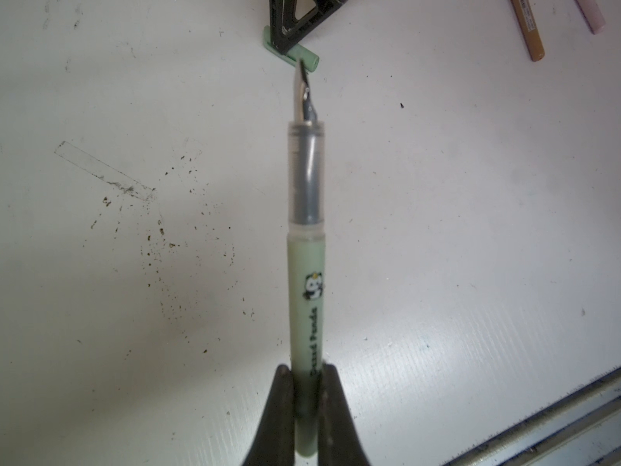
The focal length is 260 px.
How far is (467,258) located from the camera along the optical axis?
234mm

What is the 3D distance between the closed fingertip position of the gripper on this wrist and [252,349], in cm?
11.8

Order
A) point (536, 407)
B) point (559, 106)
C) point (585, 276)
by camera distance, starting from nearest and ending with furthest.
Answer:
point (536, 407) < point (585, 276) < point (559, 106)

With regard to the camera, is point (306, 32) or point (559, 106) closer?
point (306, 32)

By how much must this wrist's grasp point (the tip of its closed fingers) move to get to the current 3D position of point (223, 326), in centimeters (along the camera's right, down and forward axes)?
(-6.5, 1.7, 10.5)

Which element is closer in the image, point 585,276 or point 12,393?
point 12,393

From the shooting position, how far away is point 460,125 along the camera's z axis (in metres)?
0.26

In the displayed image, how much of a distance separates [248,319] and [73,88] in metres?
0.24

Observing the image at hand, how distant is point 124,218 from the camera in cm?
20.6

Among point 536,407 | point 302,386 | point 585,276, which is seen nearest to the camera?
point 302,386

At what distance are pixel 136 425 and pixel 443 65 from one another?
1.308ft

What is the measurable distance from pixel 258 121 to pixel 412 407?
0.844ft

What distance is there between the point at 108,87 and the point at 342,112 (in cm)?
20.9

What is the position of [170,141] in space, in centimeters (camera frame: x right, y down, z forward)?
(-12.1, -7.4, 22.2)

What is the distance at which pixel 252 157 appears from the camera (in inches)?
8.96

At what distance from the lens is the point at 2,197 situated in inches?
7.81

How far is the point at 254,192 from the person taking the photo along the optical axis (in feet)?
0.73

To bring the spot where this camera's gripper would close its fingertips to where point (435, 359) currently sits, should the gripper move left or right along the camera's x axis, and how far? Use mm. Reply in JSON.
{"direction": "right", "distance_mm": 104}

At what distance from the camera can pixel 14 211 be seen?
0.648 ft

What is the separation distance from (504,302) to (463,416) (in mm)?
95

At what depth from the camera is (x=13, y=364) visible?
179 mm

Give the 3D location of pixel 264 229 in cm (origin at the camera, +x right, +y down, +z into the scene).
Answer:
(-3.8, -0.3, 21.7)

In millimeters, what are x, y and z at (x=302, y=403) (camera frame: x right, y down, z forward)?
(-3, 53, 87)

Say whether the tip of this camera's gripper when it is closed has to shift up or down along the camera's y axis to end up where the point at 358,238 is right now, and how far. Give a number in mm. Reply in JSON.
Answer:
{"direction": "up", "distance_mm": 46}

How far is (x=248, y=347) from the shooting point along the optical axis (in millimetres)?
199

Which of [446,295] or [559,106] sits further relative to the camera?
[559,106]

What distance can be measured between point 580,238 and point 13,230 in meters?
0.49
